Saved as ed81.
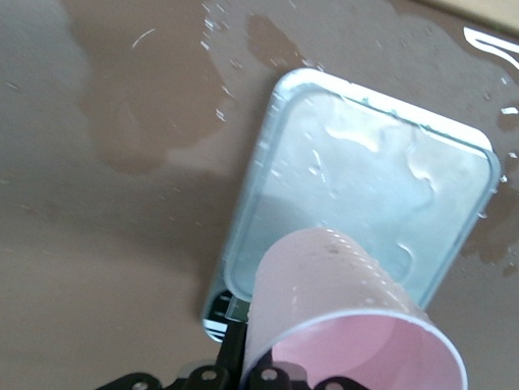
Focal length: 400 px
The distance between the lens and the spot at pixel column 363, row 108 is 219 millimetres.
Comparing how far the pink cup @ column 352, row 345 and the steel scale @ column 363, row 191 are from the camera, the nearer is the pink cup.
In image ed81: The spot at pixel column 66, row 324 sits 309 millimetres from the camera.
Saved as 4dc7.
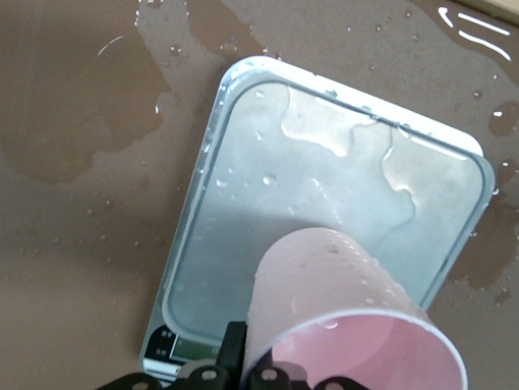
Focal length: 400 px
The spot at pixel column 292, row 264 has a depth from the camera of 163 millimetres.
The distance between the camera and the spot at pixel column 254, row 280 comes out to 203 millimetres.
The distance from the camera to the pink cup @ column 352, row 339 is 183 millimetres.
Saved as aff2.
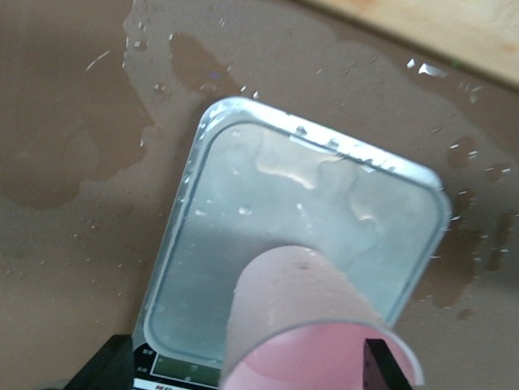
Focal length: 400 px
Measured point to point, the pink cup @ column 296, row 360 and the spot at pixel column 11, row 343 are 191 millimetres apart.
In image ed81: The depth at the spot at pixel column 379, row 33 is 242 millimetres.
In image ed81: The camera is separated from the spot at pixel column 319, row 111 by 219 millimetres.
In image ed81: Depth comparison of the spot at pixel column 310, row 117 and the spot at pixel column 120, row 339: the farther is the spot at pixel column 120, row 339.
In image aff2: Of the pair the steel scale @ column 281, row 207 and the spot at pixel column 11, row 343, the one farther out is the spot at pixel column 11, row 343.
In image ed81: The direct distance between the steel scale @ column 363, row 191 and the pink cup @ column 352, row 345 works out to 92 millimetres.
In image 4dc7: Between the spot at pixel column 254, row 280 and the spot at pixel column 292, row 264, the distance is 45 millimetres.
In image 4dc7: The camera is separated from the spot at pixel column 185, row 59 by 205 millimetres.
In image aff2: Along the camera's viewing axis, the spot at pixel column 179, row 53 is 216 millimetres out.
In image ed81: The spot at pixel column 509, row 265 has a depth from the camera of 302 millimetres.
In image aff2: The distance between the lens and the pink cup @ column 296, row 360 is 199 millimetres.
